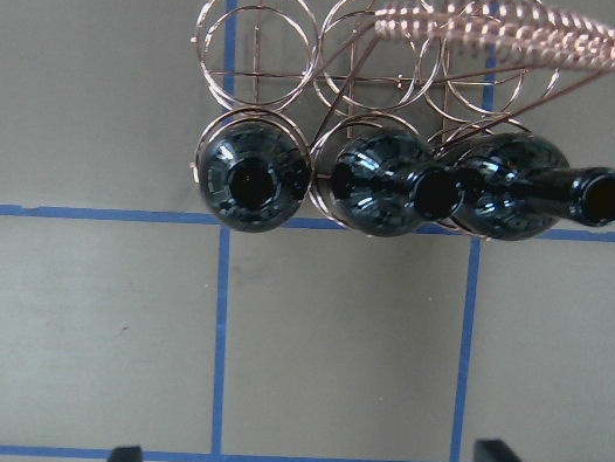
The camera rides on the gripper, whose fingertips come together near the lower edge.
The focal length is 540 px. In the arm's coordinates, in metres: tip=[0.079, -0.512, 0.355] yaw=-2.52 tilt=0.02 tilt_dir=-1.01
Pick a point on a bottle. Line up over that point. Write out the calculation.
Bottle: at (520, 181)
Going straight down, the gripper lands at: (278, 287)
Offset right in the image ≈ 0.141 m
Offset up in the image ≈ 0.087 m
Image right, in the arm's axes = (cos(yaw), sin(yaw)) = (cos(-2.52), sin(-2.52)) = (-0.813, -0.582)
Image up, in the arm's axes = (-sin(yaw), cos(yaw)) = (0.582, -0.813)
Move = offset right × image right + offset up × image up = 0.141 × (-0.813, -0.582) + 0.087 × (0.582, -0.813) = (-0.064, -0.153) m
Target = tip + move = (0.079, -0.512) + (-0.064, -0.153) = (0.015, -0.665) m
Length of the move = √((-0.064)² + (-0.153)²) = 0.166 m
Lined up to begin with (within 0.02 m)? 0.166 ≥ 0.02, so no
